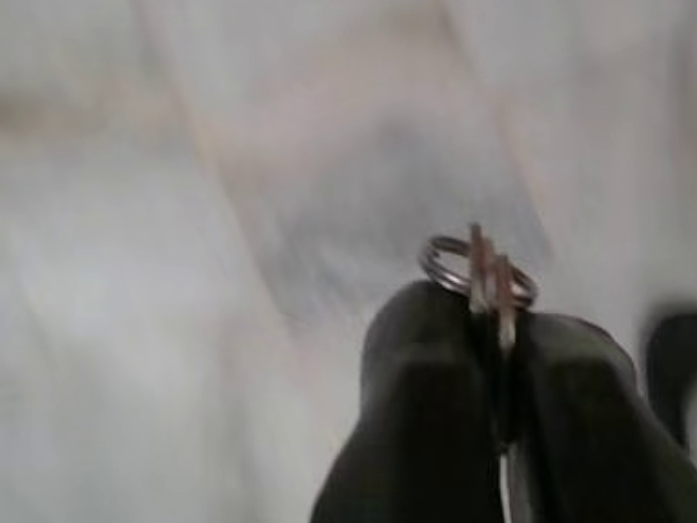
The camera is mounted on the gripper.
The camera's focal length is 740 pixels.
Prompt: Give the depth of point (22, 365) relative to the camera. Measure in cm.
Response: 75.1

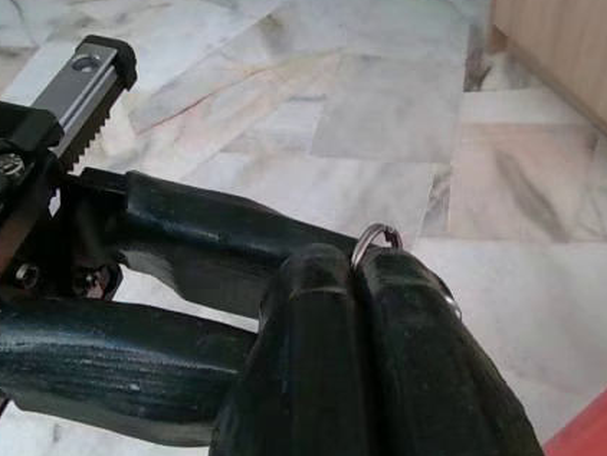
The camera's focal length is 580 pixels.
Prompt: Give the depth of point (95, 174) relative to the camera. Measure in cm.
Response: 13.2

